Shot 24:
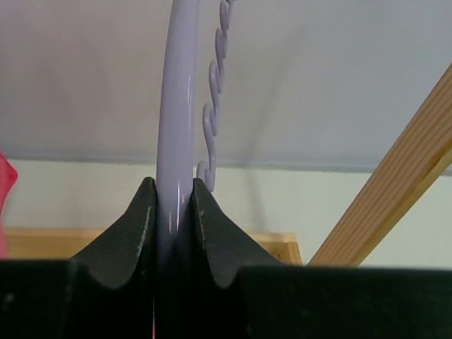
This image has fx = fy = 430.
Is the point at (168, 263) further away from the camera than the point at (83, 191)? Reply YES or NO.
NO
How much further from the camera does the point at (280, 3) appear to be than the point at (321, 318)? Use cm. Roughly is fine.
roughly 53 cm
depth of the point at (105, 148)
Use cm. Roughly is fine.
roughly 75 cm
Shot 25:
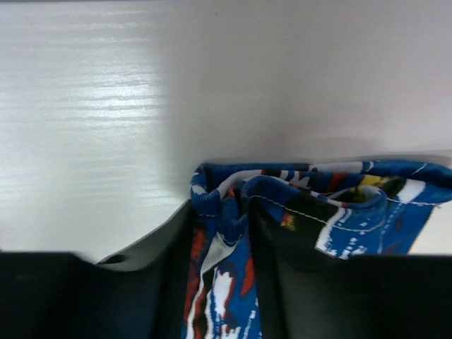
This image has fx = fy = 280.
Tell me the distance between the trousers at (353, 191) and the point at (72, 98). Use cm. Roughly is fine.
roughly 14 cm
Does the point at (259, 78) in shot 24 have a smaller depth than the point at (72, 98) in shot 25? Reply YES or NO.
NO
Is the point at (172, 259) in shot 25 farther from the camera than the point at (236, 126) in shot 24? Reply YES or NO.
NO
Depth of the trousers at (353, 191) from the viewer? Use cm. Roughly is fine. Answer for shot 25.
roughly 14 cm
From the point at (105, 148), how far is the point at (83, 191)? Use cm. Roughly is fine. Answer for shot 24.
roughly 9 cm
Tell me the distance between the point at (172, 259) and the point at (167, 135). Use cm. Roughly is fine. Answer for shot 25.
roughly 7 cm
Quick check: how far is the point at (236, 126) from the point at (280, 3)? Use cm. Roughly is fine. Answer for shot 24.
roughly 24 cm
